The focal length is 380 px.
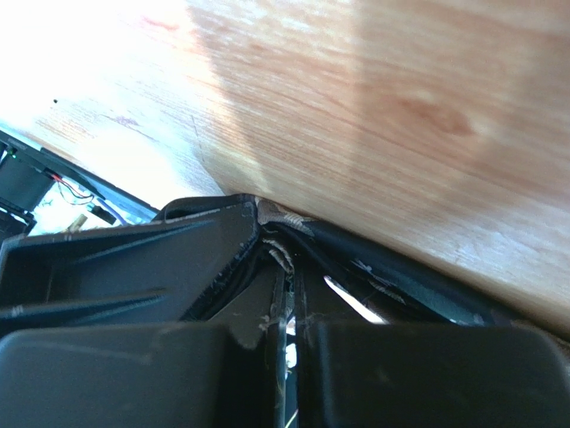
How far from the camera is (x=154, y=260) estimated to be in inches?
4.83

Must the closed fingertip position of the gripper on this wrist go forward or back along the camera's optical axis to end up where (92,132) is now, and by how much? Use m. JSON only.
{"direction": "forward", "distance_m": 0.030}

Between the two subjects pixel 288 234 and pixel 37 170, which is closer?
pixel 288 234

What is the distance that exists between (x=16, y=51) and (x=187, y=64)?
91mm

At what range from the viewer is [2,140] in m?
0.442

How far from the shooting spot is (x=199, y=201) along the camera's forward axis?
13.2cm

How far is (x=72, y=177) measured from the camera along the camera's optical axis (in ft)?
1.443

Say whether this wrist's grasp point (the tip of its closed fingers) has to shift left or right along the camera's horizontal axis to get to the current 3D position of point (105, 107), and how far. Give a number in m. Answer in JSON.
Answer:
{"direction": "left", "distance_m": 0.062}

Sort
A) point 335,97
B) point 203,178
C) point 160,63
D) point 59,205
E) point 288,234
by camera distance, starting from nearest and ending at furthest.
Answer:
point 335,97 < point 160,63 < point 288,234 < point 203,178 < point 59,205

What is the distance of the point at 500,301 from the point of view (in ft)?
0.314

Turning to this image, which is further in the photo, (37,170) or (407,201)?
(37,170)

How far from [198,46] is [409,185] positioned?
0.043 meters

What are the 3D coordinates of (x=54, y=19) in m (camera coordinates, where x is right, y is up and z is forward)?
(-0.050, 0.042, 0.083)

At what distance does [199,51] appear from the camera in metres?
0.063

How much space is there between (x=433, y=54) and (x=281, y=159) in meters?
0.051

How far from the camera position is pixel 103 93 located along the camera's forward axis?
0.115 m

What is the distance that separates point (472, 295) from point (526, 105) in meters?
0.070

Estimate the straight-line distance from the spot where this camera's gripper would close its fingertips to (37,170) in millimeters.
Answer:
448

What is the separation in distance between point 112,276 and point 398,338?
11.2cm

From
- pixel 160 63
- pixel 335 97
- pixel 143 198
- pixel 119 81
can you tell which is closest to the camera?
pixel 335 97

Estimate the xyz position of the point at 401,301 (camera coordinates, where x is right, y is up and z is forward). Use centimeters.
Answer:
(3.4, -2.6, 11.1)

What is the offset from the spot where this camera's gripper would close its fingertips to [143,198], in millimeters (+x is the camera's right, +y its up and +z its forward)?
(-121, 29, 174)

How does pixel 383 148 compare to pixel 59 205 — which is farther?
pixel 59 205

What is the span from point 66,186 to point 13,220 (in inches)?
2.82

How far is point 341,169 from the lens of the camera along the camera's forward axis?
76 millimetres

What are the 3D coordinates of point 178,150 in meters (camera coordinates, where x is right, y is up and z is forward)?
(-0.035, 0.021, 0.128)

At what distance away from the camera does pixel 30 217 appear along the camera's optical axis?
46.7 cm
